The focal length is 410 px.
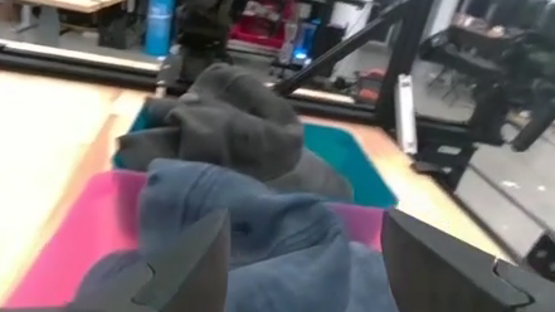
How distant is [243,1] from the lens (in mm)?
515

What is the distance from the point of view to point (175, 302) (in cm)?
6.2

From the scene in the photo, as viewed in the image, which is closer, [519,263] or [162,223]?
[162,223]

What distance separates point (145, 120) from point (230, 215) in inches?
9.27

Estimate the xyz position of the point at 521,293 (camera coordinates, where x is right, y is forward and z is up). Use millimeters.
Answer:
(38, 63, -21)

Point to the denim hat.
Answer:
(268, 257)

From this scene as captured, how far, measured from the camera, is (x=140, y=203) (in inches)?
10.56

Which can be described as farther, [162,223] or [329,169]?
[329,169]

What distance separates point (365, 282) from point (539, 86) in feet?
2.423

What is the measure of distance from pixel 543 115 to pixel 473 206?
34.9 cm

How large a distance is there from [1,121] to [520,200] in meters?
3.131

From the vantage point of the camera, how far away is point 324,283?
0.205 metres

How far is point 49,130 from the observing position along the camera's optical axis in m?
0.505

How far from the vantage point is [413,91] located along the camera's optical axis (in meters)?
0.767

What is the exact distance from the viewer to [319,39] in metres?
3.582

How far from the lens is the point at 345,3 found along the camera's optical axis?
3516 mm

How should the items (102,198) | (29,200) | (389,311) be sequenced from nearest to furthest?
(389,311), (102,198), (29,200)

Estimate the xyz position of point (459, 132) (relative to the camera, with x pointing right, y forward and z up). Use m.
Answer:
(0.376, 0.843, 0.048)
